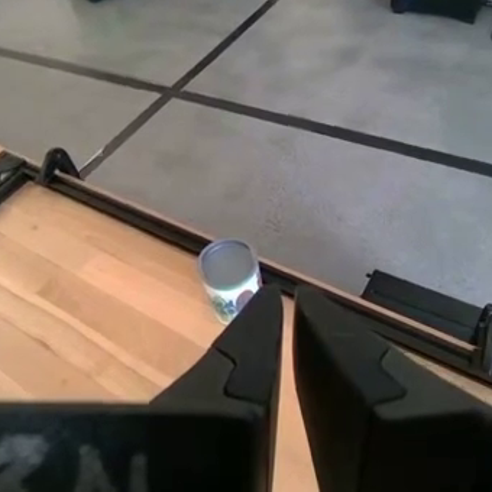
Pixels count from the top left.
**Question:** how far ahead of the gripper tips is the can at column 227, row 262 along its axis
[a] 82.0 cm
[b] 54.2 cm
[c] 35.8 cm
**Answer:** [c] 35.8 cm

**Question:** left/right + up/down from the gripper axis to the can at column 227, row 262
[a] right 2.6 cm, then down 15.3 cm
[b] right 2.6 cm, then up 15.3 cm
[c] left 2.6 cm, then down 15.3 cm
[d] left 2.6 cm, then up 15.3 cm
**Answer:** [c] left 2.6 cm, then down 15.3 cm

